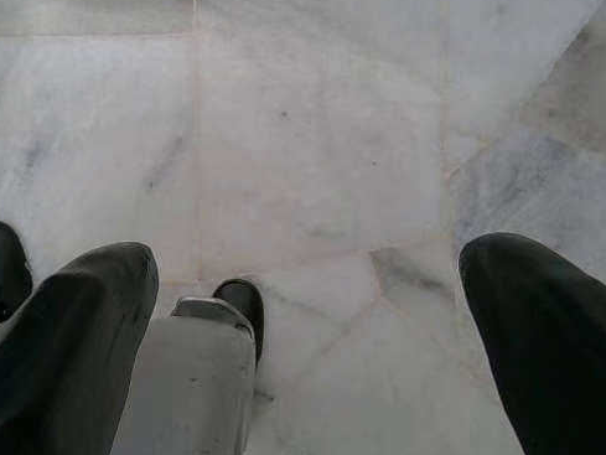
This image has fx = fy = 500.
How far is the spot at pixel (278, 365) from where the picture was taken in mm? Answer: Close to 634 mm.
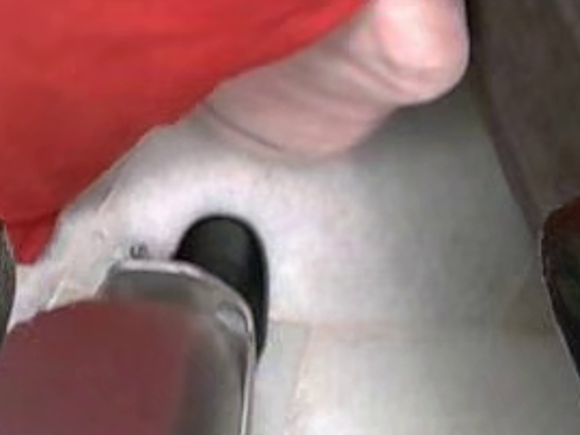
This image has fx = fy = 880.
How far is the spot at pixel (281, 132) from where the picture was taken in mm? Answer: Close to 458 mm.
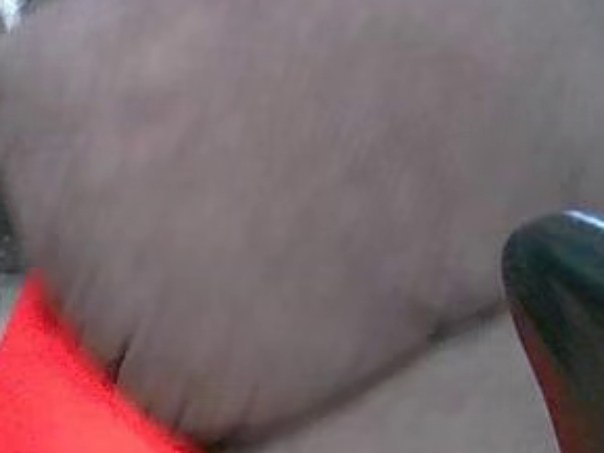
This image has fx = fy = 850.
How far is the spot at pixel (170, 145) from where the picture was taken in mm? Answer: Close to 381 mm.
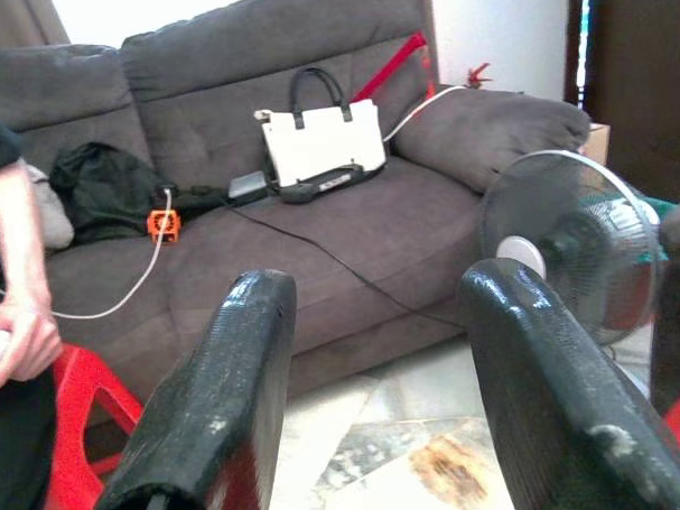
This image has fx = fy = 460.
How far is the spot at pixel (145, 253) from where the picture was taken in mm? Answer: Close to 1007 mm.
